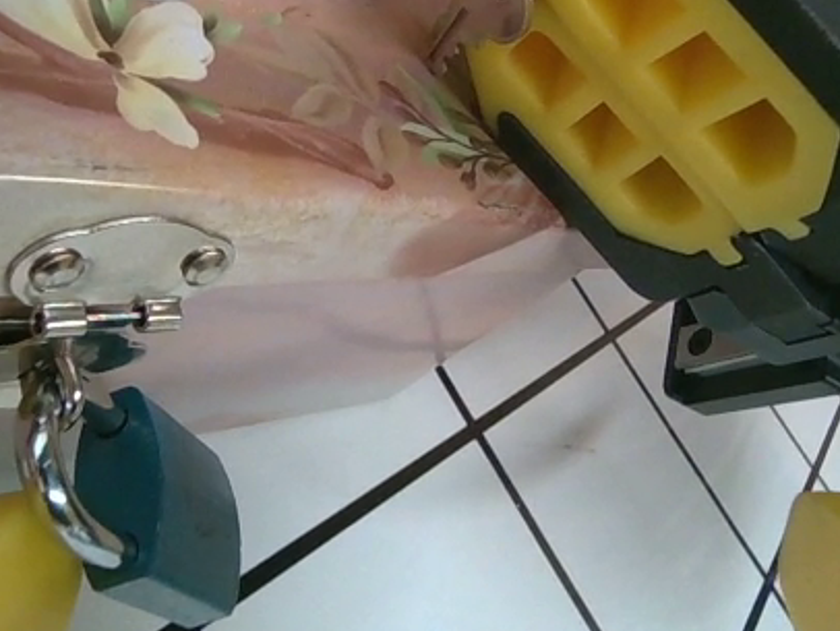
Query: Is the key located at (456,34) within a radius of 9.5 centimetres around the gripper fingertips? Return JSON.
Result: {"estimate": true}
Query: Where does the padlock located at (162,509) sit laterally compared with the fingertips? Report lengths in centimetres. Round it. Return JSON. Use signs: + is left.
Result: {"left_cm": 3}
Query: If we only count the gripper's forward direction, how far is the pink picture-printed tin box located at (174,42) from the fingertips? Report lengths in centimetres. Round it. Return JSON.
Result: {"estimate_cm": 2}
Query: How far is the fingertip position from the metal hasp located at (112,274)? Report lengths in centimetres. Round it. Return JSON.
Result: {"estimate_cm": 5}
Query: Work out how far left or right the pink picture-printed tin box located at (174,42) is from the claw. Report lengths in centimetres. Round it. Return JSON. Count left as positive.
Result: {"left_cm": 3}
